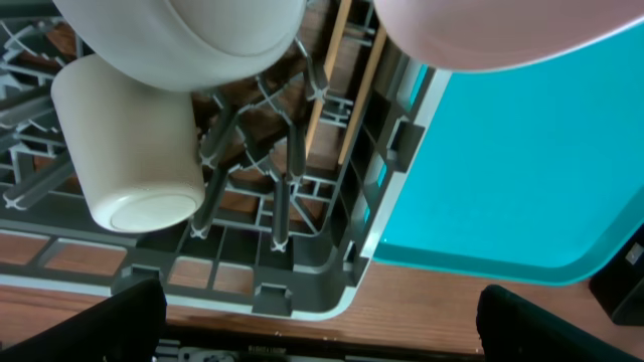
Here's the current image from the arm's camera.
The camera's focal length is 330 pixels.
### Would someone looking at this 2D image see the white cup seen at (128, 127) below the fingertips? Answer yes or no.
No.

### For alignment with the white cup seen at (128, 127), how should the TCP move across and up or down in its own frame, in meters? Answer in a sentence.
In the tool frame, pointing the fingers straight at the white cup seen at (128, 127) calls for a shift of 0.098m left and 0.025m up.

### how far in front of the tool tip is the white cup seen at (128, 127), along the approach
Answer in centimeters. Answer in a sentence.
In the gripper's forward direction, the gap from the tips to the white cup seen at (128, 127) measures 8.9cm.

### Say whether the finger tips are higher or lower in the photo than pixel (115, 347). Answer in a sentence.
The finger tips are higher in the photo.

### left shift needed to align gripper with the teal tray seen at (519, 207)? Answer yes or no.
No.

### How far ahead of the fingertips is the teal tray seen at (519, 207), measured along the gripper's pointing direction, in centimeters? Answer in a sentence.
The along-axis distance from the fingertips to the teal tray seen at (519, 207) works out to 21.7cm.

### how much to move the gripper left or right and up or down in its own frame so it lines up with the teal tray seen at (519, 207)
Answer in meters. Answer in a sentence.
The sideways and vertical offset from the gripper's axis to the teal tray seen at (519, 207) is 0.201m right and 0.097m down.

